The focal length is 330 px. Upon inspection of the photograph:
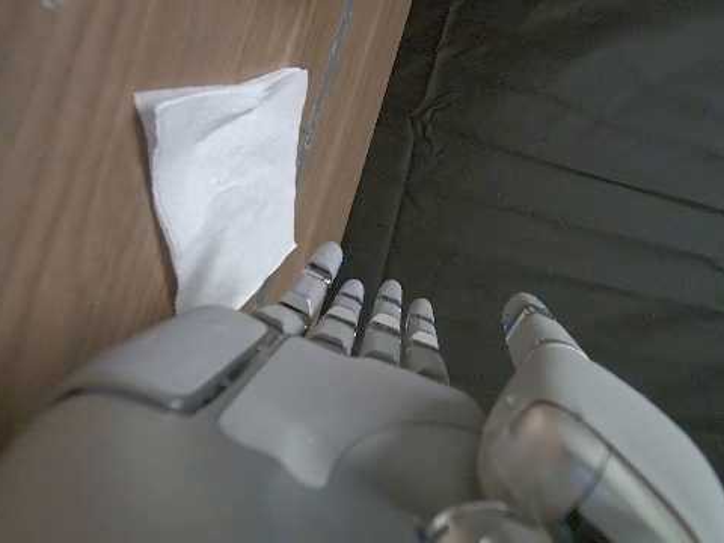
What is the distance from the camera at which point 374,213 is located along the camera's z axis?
581mm

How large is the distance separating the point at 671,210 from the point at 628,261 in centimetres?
11.8

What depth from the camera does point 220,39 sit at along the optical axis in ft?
0.603

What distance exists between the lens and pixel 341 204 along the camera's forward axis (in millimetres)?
514

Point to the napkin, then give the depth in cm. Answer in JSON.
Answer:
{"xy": [228, 174], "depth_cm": 21.6}

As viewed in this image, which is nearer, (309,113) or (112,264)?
(112,264)

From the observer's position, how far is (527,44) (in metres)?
0.571

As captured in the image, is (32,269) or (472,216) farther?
(472,216)

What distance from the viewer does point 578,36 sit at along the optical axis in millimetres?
563

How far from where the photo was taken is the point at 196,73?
174 mm

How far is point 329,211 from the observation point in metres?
0.460

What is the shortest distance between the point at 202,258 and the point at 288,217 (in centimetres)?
12.1

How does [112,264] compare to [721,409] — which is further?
[721,409]

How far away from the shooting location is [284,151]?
0.919 feet

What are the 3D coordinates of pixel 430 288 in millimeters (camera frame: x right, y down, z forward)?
(122, 28, 567)

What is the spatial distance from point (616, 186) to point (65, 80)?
0.694 m

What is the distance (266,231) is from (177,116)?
130mm

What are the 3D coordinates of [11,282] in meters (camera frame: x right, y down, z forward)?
(-0.110, 0.004, 0.124)
